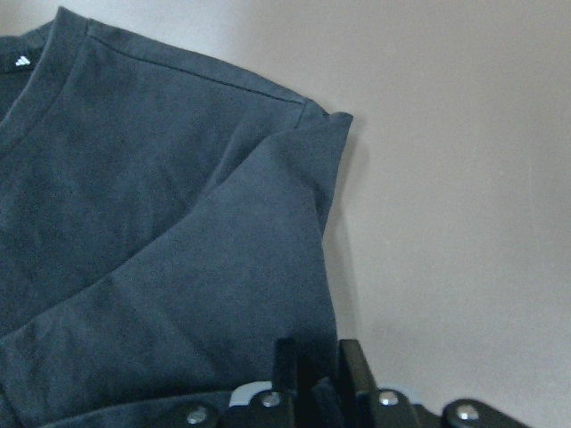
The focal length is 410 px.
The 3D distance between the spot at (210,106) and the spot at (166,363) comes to 12.3 cm.
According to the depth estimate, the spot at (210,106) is 20.9 cm from the camera.
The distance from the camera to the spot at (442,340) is 16.7 cm.
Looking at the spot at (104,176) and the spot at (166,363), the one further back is the spot at (104,176).
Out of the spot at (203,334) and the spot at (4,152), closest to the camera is the spot at (203,334).
